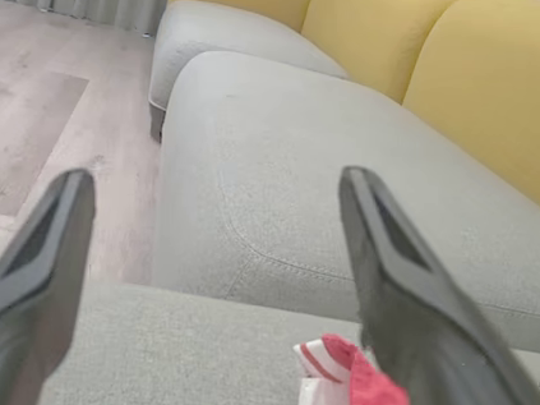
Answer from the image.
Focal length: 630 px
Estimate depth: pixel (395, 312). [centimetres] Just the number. 8.0
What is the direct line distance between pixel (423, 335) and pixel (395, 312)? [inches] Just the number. 0.2
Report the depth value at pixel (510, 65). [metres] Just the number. 1.275
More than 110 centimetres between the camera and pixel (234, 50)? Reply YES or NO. YES
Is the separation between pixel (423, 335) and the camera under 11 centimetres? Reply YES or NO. YES
